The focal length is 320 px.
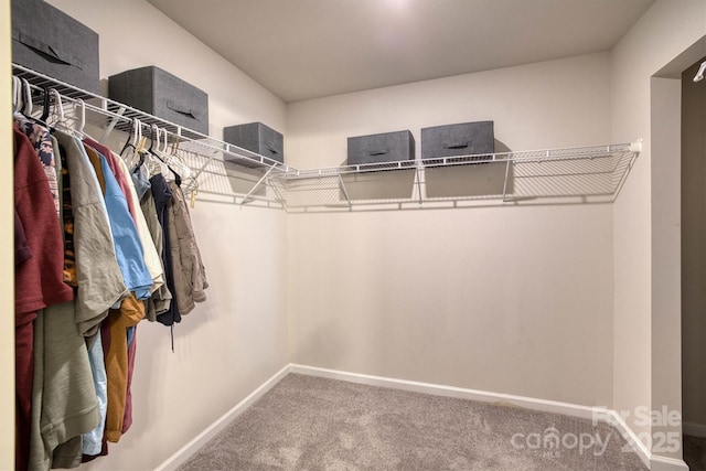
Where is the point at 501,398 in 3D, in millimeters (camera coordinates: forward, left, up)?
(2270, -1063, -1170)

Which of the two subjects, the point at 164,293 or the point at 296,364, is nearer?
the point at 164,293

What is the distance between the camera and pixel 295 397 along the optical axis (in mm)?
2393

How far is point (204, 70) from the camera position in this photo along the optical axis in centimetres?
194

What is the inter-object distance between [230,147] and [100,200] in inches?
43.4

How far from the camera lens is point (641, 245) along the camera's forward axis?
1741 millimetres

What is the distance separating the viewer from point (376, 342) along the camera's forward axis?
101 inches

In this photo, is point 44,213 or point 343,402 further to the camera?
point 343,402

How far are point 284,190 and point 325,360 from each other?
1.51m

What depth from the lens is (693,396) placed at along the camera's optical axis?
1.96 m

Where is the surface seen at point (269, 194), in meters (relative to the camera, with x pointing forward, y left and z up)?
(2.56, 0.67, 0.33)

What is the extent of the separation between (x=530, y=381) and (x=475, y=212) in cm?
124

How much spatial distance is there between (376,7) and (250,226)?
5.19 feet

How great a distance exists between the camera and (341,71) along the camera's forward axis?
7.47 feet

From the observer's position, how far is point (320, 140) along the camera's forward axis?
8.88 feet

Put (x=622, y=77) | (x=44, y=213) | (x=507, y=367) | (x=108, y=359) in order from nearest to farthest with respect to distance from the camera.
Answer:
(x=44, y=213) → (x=108, y=359) → (x=622, y=77) → (x=507, y=367)

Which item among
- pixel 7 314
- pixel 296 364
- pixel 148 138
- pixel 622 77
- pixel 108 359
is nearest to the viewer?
pixel 7 314

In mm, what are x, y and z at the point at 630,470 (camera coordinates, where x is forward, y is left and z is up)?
(1651, -1447, -1225)

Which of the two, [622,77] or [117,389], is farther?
[622,77]

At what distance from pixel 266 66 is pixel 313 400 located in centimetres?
242

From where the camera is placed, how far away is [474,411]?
86.0 inches

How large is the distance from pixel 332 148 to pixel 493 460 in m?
2.37

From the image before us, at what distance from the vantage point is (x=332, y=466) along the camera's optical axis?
171 cm
